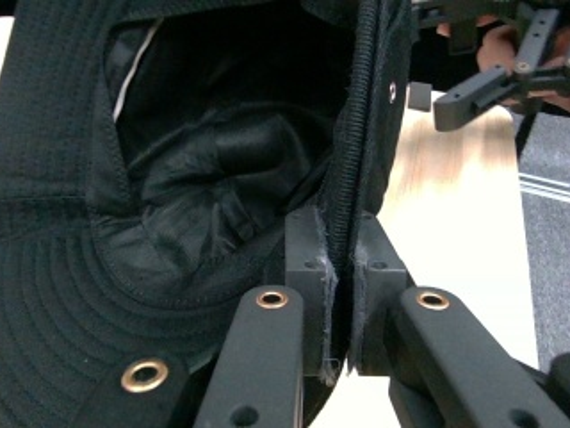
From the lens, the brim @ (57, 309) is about 192 mm away.
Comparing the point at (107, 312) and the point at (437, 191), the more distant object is the point at (437, 191).
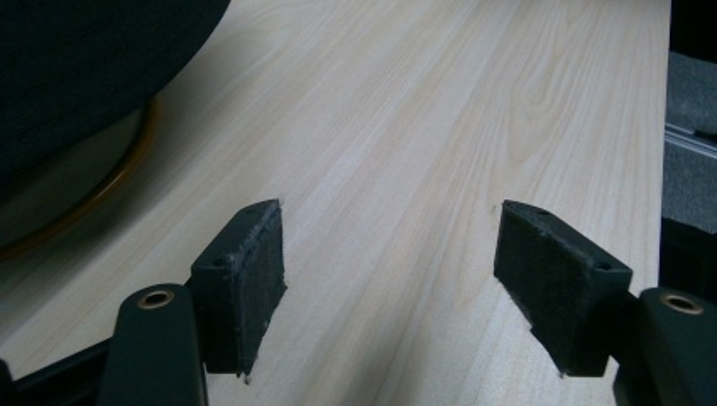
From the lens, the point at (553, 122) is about 207 mm away.
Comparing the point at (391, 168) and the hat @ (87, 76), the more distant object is the point at (391, 168).
